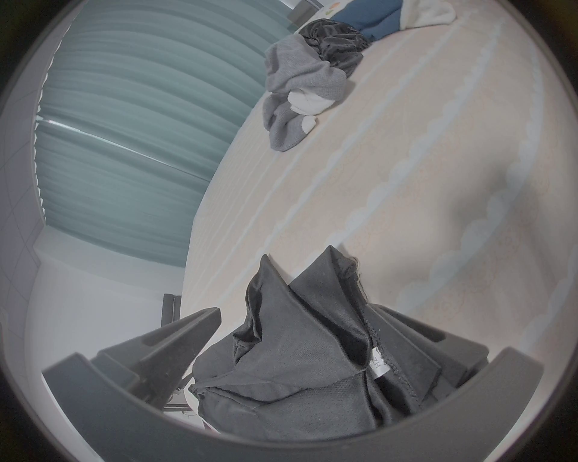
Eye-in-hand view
Prompt: Estimate the distance between the camera and point [204, 149]. Answer in a sentence.
Response: Looking through the camera, point [204, 149] is about 1216 millimeters away.

Prompt: From this vantage point, how far off is point [307, 140]? Answer in a sentence.
Response: The range from the camera to point [307, 140] is 229 millimeters.

Prompt: Find the depth of point [205, 170]. Answer in a sentence.
Response: The distance between the lens and point [205, 170] is 1353 millimeters.

